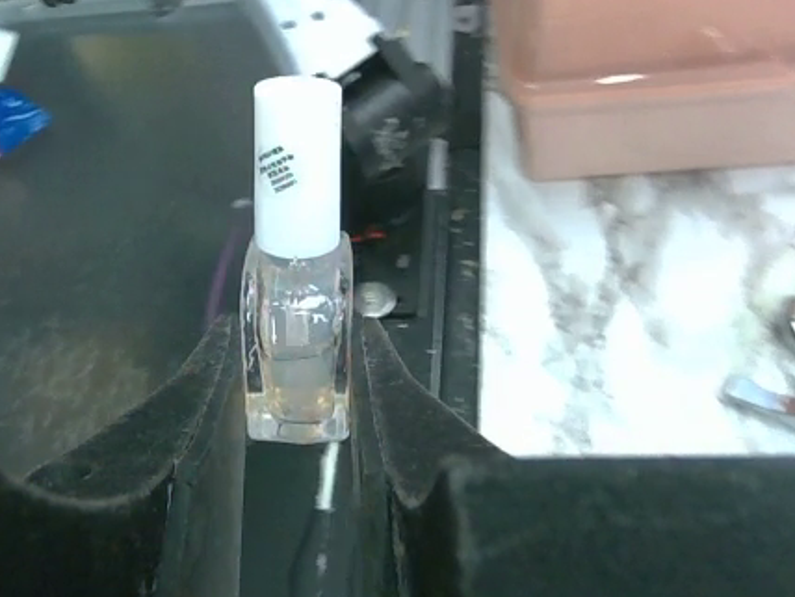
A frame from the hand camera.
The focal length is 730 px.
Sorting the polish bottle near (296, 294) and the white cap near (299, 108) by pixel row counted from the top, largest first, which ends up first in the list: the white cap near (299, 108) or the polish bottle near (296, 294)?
The polish bottle.
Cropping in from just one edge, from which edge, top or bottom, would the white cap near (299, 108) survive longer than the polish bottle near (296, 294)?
Bottom.
